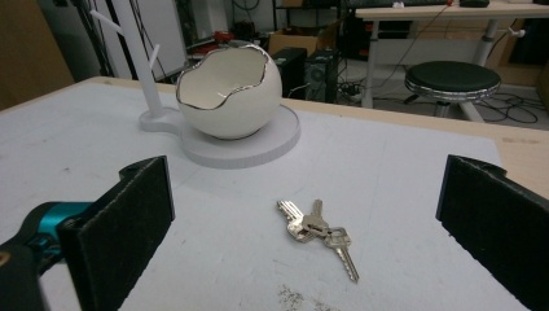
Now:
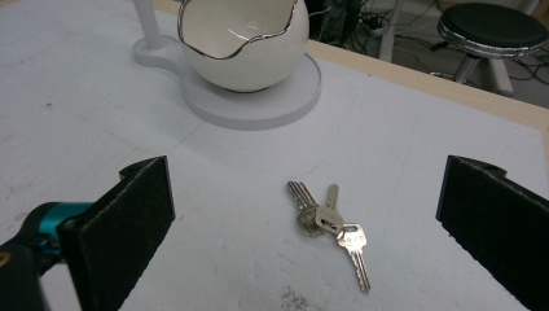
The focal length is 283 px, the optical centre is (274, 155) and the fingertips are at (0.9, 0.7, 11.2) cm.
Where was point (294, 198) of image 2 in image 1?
[283, 214]
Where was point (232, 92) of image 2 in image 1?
[224, 140]
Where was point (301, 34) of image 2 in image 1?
[275, 87]
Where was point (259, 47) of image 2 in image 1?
[241, 96]
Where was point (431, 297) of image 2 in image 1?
[416, 278]
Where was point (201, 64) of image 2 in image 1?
[196, 117]
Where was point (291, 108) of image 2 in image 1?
[275, 145]
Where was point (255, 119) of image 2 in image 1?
[245, 157]
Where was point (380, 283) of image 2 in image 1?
[367, 272]
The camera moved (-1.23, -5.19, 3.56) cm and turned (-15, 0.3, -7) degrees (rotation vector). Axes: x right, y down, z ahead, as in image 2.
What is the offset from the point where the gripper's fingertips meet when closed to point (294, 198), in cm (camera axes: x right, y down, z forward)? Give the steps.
Match in image 1: (283, 214)
Lens distortion: small
Without the rotation = (283, 214) rotated by (15, -0.3, 7) degrees = (279, 140)
Disparity in y = 140 - 198 = -58 px
Pixels from centre = 140 - 155 = -15 px
Depth = (focal length * move down - pixels from centre * move ahead) / disparity = (283 * (-5.19) - (-15) * 3.56) / (-58) = (-1468.77 - (-53.4)) / (-58) = -1415.37 / (-58) = 24.4 cm
Right of the camera = (x - centre x) * depth / focal length = (294 - 274) * 24.4 / 283 = 1.7 cm
Down from the camera = (y - centre y) * depth / focal length = (198 - 155) * 24.4 / 283 = 3.7 cm
Offset = (right, down, depth) - fingertips = (1.7, 3.7, 24.4) - (0.9, 0.7, 11.2) = (0.8, 3.0, 13.2) cm
Would the fingertips close on that exact spot? no
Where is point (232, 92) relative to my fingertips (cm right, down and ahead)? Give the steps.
Match in image 1: (224, 140)
Lens distortion: small
Without the rotation = (224, 140) rotated by (15, -0.3, 7) degrees = (227, 56)
Disparity in y = 56 - 92 = -36 px
Pixels from centre = 56 - 155 = -99 px
Depth = (focal length * move down - pixels from centre * move ahead) / disparity = (283 * (-5.19) - (-99) * 3.56) / (-36) = (-1468.77 - (-352.44)) / (-36) = -1116.33 / (-36) = 31.0 cm
Right of the camera = (x - centre x) * depth / focal length = (232 - 274) * 31.0 / 283 = -4.6 cm
Down from the camera = (y - centre y) * depth / focal length = (92 - 155) * 31.0 / 283 = -6.9 cm
Offset = (right, down, depth) - fingertips = (-4.6, -6.9, 31.0) - (0.9, 0.7, 11.2) = (-5.5, -7.6, 19.8) cm
Would the fingertips close on that exact spot? no
